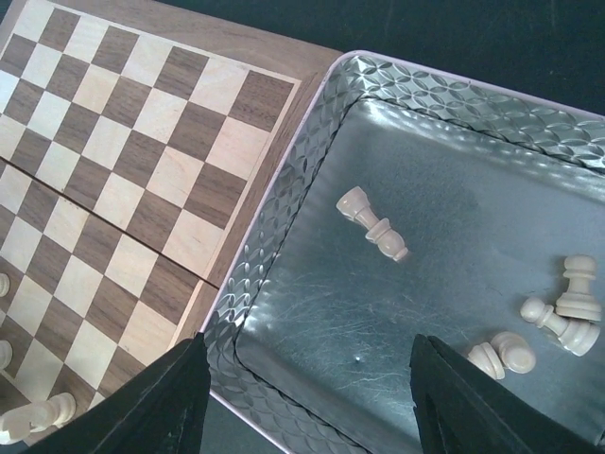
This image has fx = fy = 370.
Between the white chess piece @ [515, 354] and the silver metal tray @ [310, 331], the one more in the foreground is the white chess piece.
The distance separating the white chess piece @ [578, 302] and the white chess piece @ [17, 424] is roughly 27.2 cm.
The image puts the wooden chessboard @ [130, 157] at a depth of 22.8 cm.
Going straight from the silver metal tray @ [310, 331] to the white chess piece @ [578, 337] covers 12.0 cm.
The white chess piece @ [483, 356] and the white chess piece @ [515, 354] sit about 1.4 cm from each other.
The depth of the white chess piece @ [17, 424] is 18.7 cm.
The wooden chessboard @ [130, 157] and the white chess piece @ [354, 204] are 14.2 cm apart.
